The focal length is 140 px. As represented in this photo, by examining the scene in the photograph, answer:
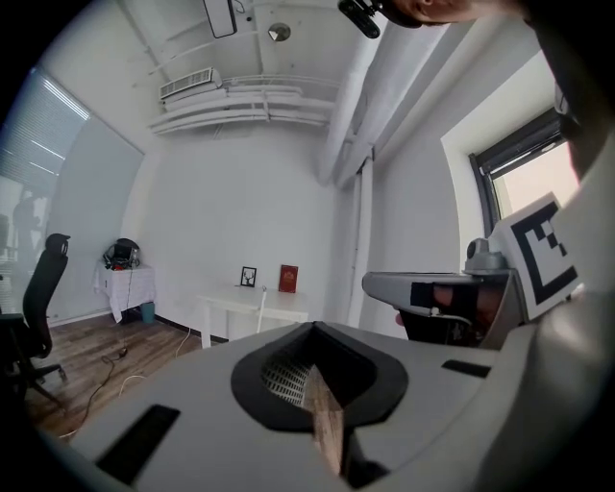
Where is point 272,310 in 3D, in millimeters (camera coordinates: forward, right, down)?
(866, -237, 406)

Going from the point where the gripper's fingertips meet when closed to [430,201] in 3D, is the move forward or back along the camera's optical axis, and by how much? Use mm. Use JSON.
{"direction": "forward", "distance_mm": 521}

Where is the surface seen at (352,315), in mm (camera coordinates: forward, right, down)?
(999, 315, 510)

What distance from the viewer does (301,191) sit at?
5.153 feet

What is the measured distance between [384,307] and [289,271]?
925mm

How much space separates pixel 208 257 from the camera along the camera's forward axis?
1441 mm

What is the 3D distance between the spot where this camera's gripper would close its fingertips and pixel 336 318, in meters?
1.562

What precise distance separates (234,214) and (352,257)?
1313 millimetres

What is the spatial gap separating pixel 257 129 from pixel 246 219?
134.6 centimetres

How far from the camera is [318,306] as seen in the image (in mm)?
1467

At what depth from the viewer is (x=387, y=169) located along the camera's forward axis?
43.79 inches

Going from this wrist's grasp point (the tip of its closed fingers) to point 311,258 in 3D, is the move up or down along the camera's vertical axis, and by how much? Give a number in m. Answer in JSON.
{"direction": "down", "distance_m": 0.070}

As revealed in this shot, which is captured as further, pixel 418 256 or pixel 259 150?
pixel 259 150

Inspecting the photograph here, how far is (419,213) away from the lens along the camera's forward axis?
72.9 cm

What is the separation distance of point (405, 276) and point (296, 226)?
146.2 centimetres

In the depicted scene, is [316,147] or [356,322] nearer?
[356,322]

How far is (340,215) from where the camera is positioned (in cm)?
157.5

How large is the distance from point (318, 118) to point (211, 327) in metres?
2.684

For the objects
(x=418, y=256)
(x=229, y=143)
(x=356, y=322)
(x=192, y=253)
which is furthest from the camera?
(x=229, y=143)

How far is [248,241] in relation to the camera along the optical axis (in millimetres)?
1486

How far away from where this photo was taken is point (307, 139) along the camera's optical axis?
5.403 ft

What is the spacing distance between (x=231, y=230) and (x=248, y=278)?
1.850 ft

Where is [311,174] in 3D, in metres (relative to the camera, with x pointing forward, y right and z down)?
(1.599, 0.025, -0.857)

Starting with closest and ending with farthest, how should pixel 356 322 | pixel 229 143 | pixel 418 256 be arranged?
pixel 418 256, pixel 356 322, pixel 229 143

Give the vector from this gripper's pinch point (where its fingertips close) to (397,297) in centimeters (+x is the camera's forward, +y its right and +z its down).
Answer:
(0.0, 6.7, -1.0)

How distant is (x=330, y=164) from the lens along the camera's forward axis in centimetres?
120.1
